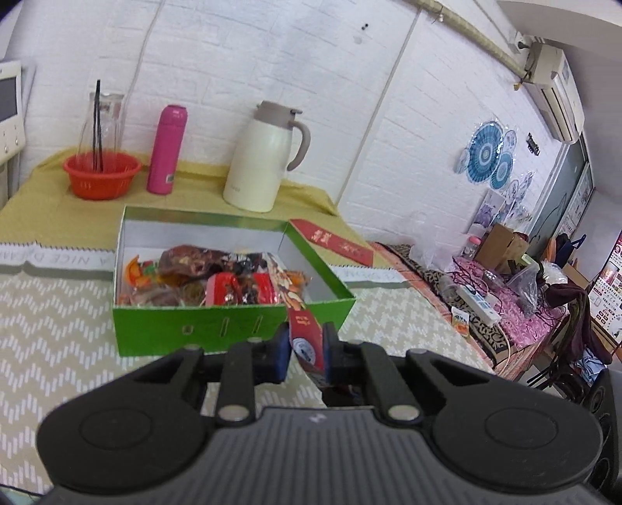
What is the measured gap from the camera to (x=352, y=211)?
0.984 meters

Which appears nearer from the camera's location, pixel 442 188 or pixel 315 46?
pixel 315 46

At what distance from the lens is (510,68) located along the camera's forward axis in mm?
883

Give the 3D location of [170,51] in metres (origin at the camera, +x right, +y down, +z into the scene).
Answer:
(-0.341, -0.473, 0.467)

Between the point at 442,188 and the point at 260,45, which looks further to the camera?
the point at 442,188

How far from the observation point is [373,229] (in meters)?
1.080

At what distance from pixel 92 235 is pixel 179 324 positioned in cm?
27.3

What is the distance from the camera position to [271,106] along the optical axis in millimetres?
582

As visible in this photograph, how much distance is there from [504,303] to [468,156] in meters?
0.661

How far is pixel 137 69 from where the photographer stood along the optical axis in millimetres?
453

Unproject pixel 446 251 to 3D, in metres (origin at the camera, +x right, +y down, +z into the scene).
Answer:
(0.519, -0.027, 1.117)

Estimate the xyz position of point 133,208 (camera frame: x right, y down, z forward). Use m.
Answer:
(-0.266, -0.072, 0.346)

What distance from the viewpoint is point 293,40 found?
1.894 feet

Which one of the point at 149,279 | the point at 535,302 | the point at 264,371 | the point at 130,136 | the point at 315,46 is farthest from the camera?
the point at 535,302

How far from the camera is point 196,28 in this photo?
461 mm

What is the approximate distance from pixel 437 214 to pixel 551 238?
2039 millimetres

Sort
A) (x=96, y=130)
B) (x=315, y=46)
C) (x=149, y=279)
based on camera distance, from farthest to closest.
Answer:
(x=315, y=46) → (x=96, y=130) → (x=149, y=279)

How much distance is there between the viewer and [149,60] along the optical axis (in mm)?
454

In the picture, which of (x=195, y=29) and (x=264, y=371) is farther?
(x=195, y=29)

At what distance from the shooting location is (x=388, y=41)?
670 millimetres

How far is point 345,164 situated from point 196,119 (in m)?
0.466

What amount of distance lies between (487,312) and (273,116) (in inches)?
34.13

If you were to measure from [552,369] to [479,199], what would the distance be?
1.119m
